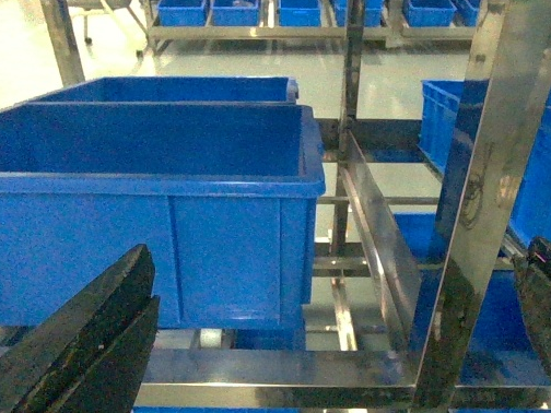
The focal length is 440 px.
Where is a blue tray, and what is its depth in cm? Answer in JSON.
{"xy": [131, 87], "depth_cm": 104.7}
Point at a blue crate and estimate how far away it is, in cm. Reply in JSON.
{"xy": [54, 188], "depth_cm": 38.3}
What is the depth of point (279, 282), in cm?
42.3
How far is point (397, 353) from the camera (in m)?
0.431
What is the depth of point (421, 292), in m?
0.376
